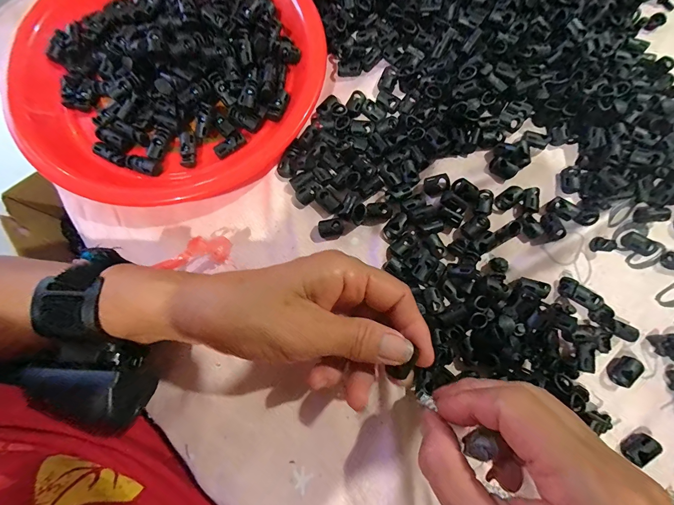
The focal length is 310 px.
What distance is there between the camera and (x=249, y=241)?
24.6 cm

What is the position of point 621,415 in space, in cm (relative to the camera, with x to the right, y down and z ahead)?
(19.4, 11.2, 21.1)

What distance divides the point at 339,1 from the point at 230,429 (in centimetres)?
36.6

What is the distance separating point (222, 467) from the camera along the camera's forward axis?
0.20m

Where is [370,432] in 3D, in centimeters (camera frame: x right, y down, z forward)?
(2.3, 12.2, 21.0)

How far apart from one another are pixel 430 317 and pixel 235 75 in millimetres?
250

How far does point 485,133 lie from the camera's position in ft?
0.84

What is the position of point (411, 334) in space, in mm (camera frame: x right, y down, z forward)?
(44, 48, 180)

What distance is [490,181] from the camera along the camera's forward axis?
25.3cm

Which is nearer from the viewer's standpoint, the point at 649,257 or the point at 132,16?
the point at 649,257

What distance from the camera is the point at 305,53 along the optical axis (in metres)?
0.27

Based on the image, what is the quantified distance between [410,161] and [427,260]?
3.31 inches

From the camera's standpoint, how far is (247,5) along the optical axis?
0.857 ft

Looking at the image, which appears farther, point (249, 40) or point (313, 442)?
point (249, 40)

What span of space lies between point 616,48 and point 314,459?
1.328ft

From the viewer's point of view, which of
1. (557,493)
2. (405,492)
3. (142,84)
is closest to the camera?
(557,493)

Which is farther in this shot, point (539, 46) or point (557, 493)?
point (539, 46)

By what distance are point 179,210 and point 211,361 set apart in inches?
4.83

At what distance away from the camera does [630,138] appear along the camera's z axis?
0.24 meters

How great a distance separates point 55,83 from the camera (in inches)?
10.48

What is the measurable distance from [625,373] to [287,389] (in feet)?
0.77

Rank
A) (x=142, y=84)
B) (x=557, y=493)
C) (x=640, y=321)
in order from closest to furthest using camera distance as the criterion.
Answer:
(x=557, y=493)
(x=640, y=321)
(x=142, y=84)

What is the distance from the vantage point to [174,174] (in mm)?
256
